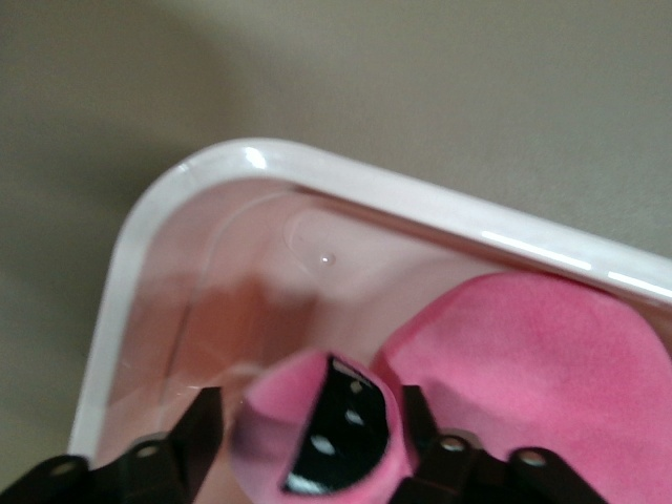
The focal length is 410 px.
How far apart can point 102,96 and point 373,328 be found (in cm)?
25.3

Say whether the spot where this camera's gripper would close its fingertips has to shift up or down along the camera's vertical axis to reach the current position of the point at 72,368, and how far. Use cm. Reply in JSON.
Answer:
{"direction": "down", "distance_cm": 3.1}

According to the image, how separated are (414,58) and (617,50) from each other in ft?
0.403

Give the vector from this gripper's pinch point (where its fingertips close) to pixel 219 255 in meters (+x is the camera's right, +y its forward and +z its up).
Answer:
(-0.048, 0.039, 0.059)

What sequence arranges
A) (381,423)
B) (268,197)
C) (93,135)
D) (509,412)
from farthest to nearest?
(93,135) → (268,197) → (509,412) → (381,423)

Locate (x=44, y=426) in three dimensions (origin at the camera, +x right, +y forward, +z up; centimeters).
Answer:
(-24.0, 32.8, -14.1)

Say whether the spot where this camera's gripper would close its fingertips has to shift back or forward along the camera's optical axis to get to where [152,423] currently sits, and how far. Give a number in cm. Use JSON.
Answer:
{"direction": "forward", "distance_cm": 3.0}

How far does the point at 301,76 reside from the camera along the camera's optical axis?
0.270 meters

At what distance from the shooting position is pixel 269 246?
26.5cm

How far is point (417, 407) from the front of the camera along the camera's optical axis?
0.135m

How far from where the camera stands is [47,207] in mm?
304

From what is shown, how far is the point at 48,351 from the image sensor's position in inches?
12.57

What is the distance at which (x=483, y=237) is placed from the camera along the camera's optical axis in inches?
5.28

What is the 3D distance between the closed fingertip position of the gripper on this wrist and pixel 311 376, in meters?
0.034

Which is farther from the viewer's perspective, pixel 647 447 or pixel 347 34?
pixel 347 34

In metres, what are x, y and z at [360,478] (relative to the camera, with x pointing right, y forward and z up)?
(0.007, 0.119, -0.066)

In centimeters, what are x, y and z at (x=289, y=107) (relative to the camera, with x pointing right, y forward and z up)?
(-3.3, 27.3, 9.9)

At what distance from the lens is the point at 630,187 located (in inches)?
10.01

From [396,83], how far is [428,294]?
14.1 centimetres

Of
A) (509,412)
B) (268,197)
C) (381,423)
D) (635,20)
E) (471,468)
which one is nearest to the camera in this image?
(471,468)

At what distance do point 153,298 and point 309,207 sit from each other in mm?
128

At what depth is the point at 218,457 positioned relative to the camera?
0.232m

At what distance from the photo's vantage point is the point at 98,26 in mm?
282

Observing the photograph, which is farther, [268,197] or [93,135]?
[93,135]

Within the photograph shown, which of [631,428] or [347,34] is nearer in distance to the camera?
[631,428]

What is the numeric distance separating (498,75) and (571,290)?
0.524 feet

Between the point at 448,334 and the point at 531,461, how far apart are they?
0.066 meters
